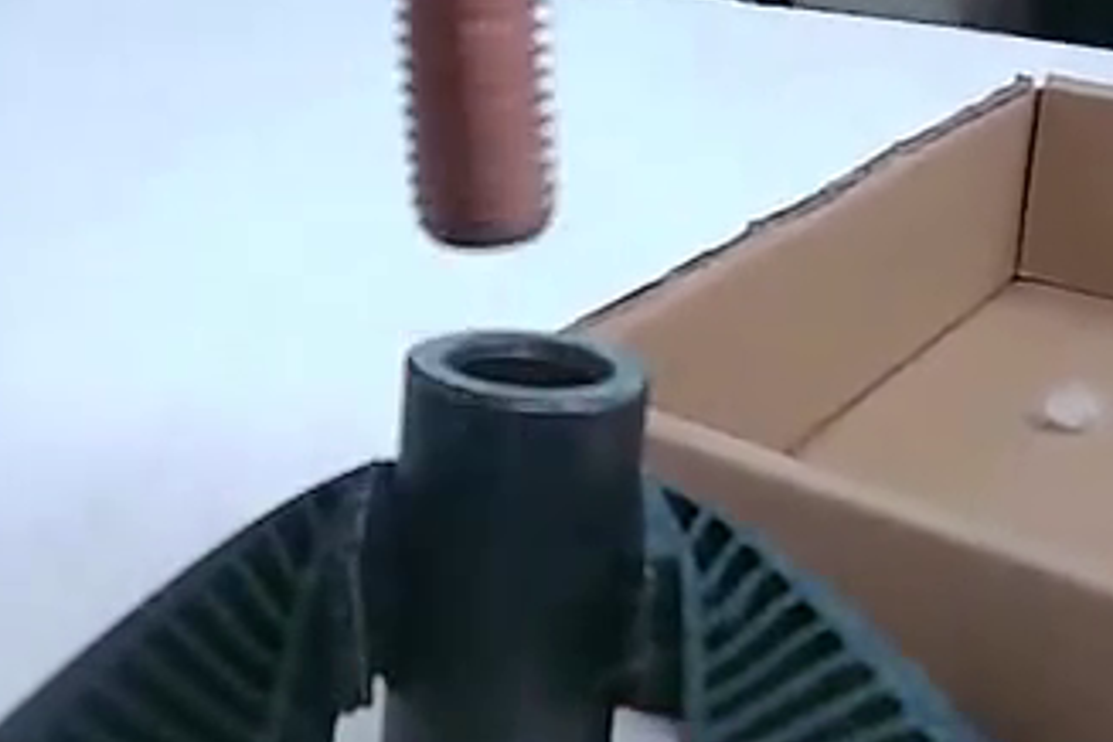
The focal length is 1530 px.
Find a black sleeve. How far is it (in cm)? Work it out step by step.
Position in the image: (512, 481)
Edge pixels: (394, 571), (637, 598)
Apparent size = sqrt((637 - 394)**2 + (598 - 571)**2) = 244 px
Actual size ~ 2.0 cm
Depth = focal length * actual size / apparent size = 1530 * 2.0 / 244 = 12.5 cm
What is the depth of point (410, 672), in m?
0.124
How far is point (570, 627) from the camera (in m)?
0.121
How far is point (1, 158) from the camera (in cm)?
43.0
